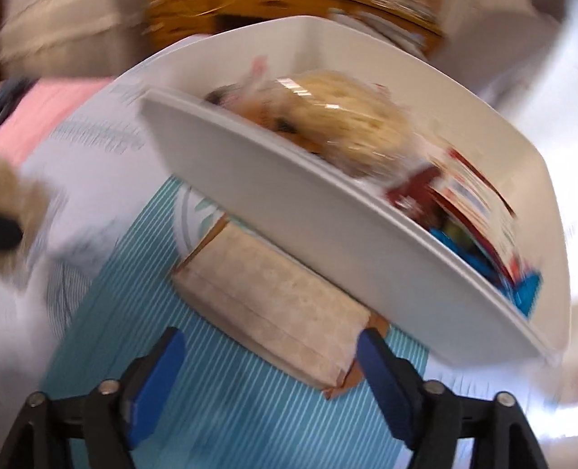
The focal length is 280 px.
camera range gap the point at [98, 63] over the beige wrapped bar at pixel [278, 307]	81 centimetres
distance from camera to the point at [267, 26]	21 centimetres
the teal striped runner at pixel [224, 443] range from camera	12 centimetres
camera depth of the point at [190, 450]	12 centimetres
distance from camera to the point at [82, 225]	18 centimetres
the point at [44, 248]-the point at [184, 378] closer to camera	The point at [184, 378]
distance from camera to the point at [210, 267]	16 centimetres
